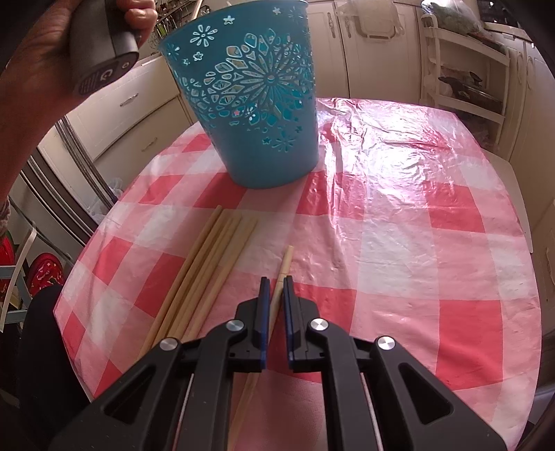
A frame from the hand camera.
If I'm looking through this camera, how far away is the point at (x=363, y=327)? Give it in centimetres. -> approximately 10.3 centimetres
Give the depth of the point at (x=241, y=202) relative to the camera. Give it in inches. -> approximately 7.6 inches
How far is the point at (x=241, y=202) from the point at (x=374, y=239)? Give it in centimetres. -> approximately 11.9 centimetres
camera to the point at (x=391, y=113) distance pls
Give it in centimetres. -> approximately 24.7 centimetres
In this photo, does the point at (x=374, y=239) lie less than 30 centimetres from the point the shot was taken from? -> yep
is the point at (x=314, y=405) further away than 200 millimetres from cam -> nope
